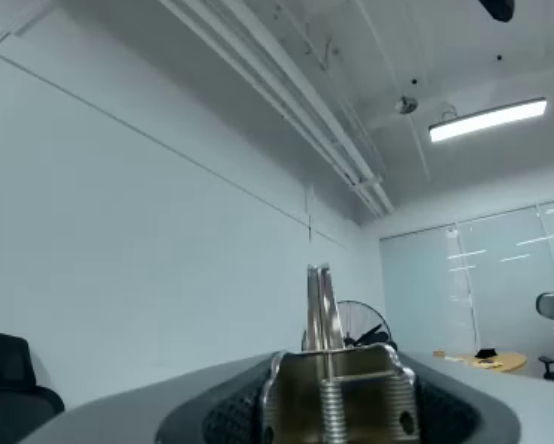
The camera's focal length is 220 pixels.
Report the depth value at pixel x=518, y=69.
55 inches
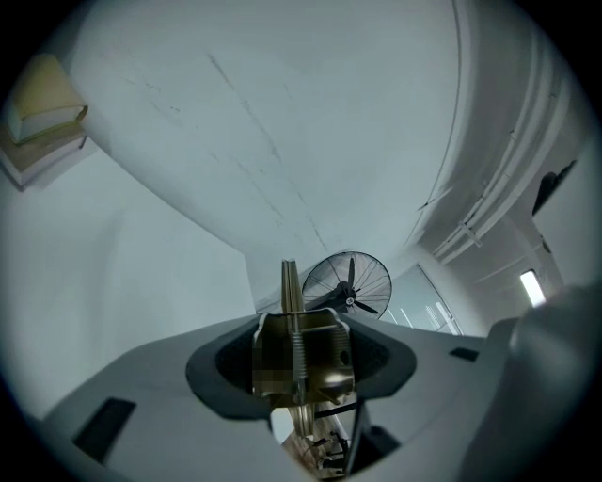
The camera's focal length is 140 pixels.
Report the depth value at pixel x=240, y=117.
10 inches
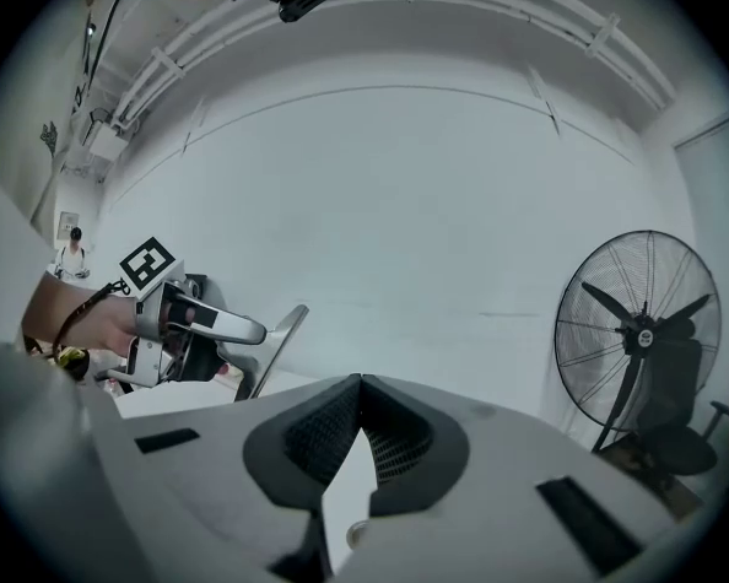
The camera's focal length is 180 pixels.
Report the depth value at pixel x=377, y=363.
28 inches
